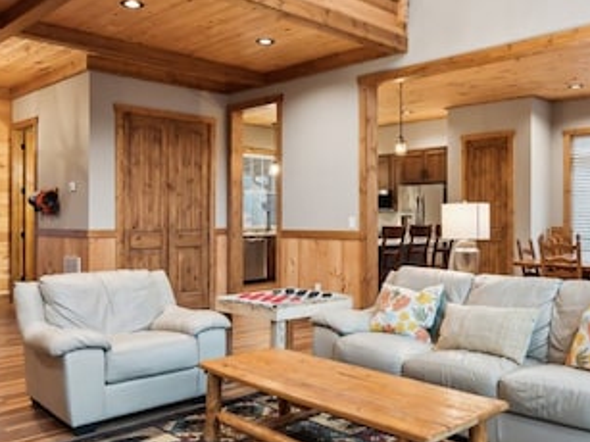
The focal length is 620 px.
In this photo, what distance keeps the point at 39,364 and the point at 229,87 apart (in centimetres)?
462

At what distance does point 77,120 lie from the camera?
687 centimetres

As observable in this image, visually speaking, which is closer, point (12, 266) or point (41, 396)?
point (41, 396)

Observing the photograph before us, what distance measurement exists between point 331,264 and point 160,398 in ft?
9.84

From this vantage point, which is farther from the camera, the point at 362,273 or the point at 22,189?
the point at 22,189

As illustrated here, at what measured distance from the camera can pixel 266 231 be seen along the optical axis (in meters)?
10.9

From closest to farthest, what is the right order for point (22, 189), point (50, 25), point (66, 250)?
1. point (50, 25)
2. point (66, 250)
3. point (22, 189)

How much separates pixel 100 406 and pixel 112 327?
29.0 inches

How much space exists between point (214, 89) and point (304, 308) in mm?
4190

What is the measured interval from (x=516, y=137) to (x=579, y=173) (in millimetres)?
1005

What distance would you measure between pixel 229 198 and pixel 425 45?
3142 millimetres

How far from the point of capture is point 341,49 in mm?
6085

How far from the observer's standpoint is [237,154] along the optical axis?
7766mm

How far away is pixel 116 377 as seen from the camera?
3.58 meters

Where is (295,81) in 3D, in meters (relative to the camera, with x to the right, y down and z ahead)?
(0.01, -1.55, 6.92)

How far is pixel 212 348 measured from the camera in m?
4.07

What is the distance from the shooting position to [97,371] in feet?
11.5

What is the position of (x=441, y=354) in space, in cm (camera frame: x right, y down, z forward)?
(80, 73, 337)

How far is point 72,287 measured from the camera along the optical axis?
13.4ft

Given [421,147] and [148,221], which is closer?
[148,221]

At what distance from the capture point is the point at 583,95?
8038mm

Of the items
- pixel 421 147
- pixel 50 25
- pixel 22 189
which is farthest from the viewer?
pixel 421 147

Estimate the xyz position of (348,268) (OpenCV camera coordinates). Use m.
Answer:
(0.55, 0.48, 6.25)
